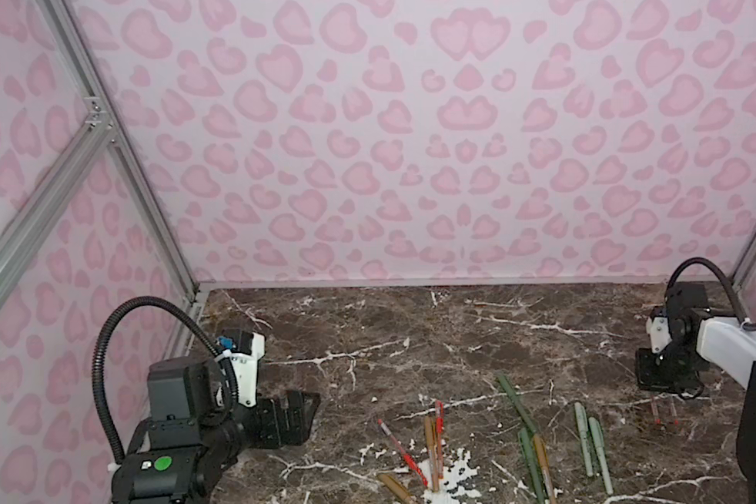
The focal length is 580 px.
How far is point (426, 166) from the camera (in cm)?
106.2
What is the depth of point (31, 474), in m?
0.815
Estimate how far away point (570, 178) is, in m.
1.083
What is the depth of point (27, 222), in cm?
76.5
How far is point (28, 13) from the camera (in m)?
0.798
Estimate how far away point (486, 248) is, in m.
1.204
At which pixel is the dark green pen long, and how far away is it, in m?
(500, 374), 1.071 m
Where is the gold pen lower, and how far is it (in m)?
(386, 477), 0.944 m
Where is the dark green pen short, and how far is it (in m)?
(526, 445), 0.977 m
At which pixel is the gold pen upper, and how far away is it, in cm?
(430, 425), 100.2 cm
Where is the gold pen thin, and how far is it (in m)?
(540, 441), 0.984 m
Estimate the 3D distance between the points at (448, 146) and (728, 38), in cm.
46.9
